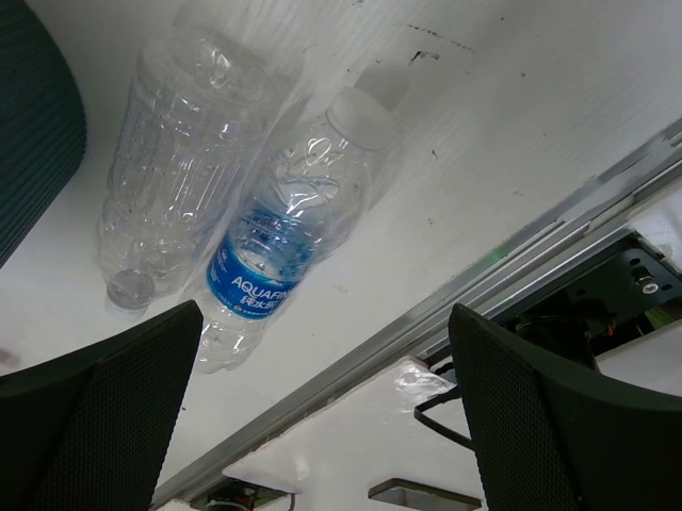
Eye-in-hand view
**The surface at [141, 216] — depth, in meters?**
Close to 0.212 m.

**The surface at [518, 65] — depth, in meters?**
Close to 0.207 m.

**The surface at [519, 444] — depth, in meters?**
Close to 0.090 m.

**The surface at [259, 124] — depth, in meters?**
Close to 0.220 m.

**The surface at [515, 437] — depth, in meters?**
Close to 0.091 m.

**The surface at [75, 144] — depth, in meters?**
Close to 0.239 m.

